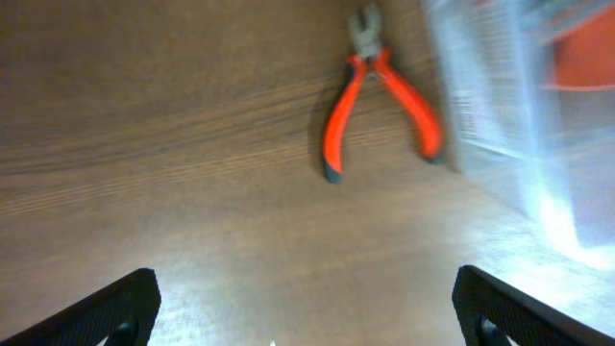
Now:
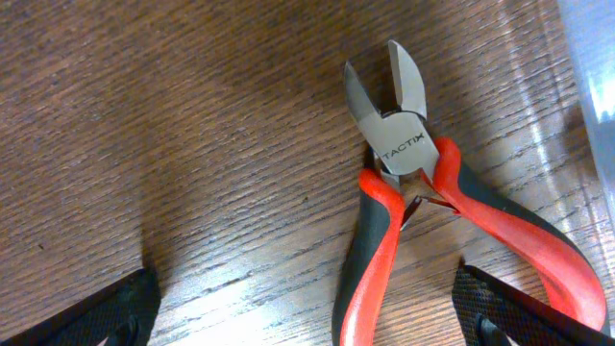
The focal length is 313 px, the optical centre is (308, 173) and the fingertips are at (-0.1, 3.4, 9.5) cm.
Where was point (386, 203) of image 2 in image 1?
[357, 65]
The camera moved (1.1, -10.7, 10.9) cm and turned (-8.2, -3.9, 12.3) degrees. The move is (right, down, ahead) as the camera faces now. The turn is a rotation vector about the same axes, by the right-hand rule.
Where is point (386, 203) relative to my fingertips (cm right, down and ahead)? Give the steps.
Match in image 1: (357, 65)
Lens distortion: small
With the camera's turn undone = (357, 65) rotated by (8.2, 3.9, -12.3) degrees = (352, -1)
Shift in y = -1 - 203 = -204 px
Pixels from centre = -1 - 173 = -174 px
Depth = (focal length · move down - pixels from centre · move ahead) / shift = (313 · (-10.7) - (-174) · 10.9) / (-204) = (-3349.1 - (-1896.6)) / (-204) = -1452.5 / (-204) = 7.1 cm
Right of the camera = (x - centre x) · depth / focal length = (386 - 308) · 7.1 / 313 = 1.8 cm
Down from the camera = (y - centre y) · depth / focal length = (203 - 173) · 7.1 / 313 = 0.7 cm
Offset = (right, down, depth) - fingertips = (1.8, 0.7, 7.1) - (-0.1, 3.4, 9.5) = (1.9, -2.7, -2.4) cm
Between the fingers? no
